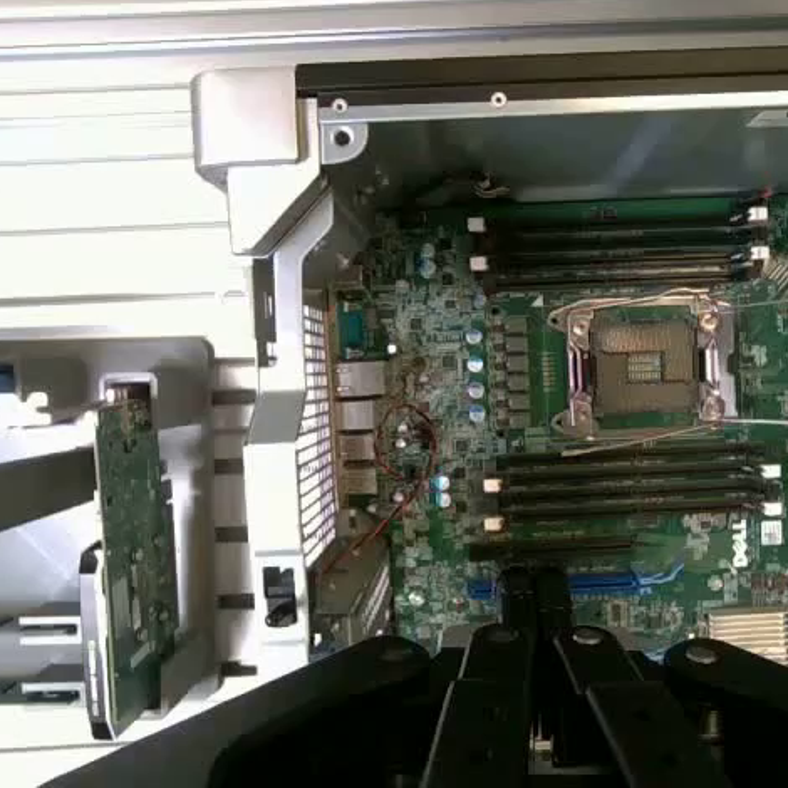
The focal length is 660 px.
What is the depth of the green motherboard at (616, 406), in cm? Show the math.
Physical span ≈ 23.2 cm
Opposite edges: (611, 203), (623, 627)
Apparent span = √((623 - 611)² + (627 - 203)²) = 424 px
Distance from the camera = focal length × physical span / apparent span = 660 × 23.2 / 424 = 36.1 cm
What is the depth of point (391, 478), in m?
0.358
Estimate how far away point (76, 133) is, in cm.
37.1
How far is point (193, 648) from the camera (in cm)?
36.7
